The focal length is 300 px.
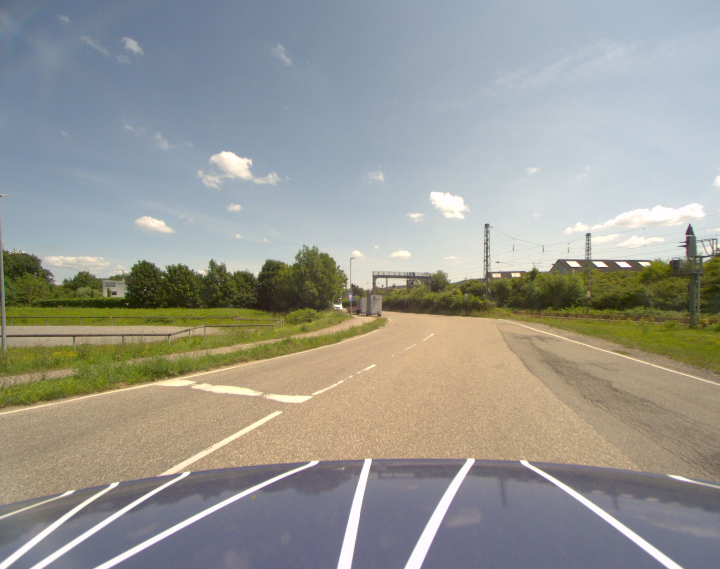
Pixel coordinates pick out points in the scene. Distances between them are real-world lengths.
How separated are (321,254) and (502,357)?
1476 inches

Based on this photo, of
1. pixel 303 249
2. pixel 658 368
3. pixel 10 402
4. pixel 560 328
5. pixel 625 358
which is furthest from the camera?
pixel 303 249

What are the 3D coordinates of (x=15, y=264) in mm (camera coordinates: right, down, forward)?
(-73242, -4192, 67521)

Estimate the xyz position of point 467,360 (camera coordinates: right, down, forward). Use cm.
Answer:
(329, 231, 899)

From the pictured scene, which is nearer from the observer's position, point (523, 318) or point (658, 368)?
point (658, 368)

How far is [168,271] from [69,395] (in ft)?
214

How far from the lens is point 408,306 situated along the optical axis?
5179 cm

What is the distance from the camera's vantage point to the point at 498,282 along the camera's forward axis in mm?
60332

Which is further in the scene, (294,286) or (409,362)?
(294,286)

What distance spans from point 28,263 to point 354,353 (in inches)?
3618

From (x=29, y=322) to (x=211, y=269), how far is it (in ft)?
92.4

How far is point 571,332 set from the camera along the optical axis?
16136 mm

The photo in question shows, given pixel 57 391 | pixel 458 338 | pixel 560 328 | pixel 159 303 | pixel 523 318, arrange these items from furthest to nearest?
pixel 159 303 > pixel 523 318 > pixel 560 328 > pixel 458 338 > pixel 57 391

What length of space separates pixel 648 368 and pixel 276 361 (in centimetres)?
1045

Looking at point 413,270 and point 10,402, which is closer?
point 10,402

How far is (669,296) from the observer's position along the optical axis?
34.3m

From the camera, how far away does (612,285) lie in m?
43.3

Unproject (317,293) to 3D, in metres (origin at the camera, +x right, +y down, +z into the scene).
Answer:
(-5.67, 1.26, 40.98)

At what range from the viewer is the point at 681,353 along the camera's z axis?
944cm

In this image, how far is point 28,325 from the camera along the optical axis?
3141cm

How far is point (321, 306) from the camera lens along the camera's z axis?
42.6 metres

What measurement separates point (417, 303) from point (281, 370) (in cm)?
4051

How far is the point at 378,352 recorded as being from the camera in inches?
423
